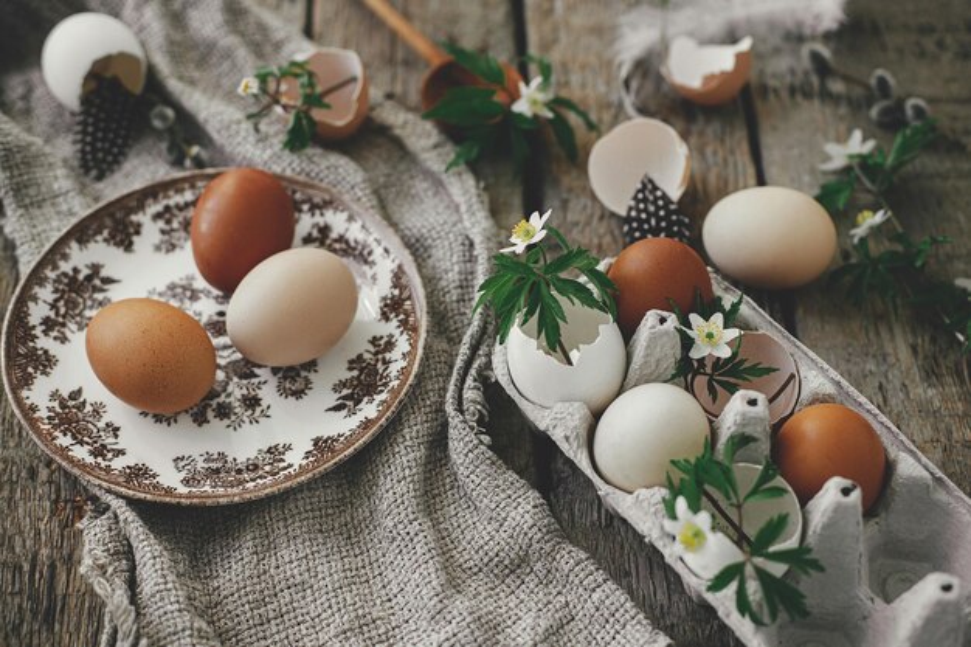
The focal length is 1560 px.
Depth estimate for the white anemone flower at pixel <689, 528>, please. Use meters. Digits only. 0.570
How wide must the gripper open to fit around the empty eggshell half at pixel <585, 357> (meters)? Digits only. 0.047
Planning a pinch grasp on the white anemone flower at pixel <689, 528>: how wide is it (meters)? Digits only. 0.021
